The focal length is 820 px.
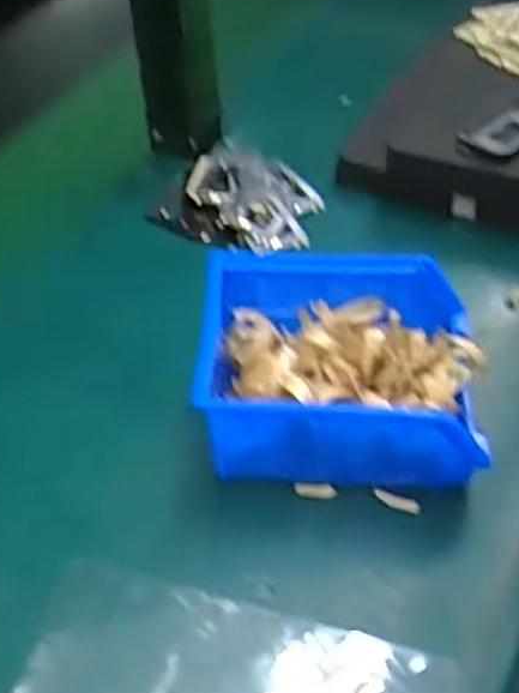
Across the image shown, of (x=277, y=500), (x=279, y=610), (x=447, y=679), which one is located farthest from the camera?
(x=277, y=500)

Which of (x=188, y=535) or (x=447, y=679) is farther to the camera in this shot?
(x=188, y=535)

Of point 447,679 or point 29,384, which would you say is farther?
point 29,384

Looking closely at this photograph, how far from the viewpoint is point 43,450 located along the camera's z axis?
1.420 ft

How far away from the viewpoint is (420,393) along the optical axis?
0.416 m

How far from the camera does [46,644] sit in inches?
14.40

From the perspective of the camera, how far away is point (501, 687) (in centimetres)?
34.2

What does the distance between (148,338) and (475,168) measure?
244mm

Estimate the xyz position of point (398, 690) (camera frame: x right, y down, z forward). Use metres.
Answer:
(0.059, 0.146, 0.348)

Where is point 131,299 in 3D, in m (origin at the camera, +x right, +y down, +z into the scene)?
(-0.083, -0.031, 0.530)

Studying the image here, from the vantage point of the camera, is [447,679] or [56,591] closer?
[447,679]

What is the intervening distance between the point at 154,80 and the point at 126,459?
281 mm

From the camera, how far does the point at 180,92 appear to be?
0.575m

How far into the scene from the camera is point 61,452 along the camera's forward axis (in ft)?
1.420

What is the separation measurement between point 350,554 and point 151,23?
1.201 ft

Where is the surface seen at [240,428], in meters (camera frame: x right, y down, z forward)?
(-0.009, 0.040, 0.395)

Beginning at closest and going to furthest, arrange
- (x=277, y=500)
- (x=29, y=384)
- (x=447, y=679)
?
(x=447, y=679) → (x=277, y=500) → (x=29, y=384)

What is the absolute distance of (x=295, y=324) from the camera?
1.489 ft

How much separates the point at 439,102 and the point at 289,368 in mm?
286

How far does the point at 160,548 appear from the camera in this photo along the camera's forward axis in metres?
0.402

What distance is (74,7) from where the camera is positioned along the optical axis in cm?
88.1

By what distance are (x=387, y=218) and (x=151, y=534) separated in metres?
0.302

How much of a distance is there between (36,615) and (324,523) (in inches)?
5.77
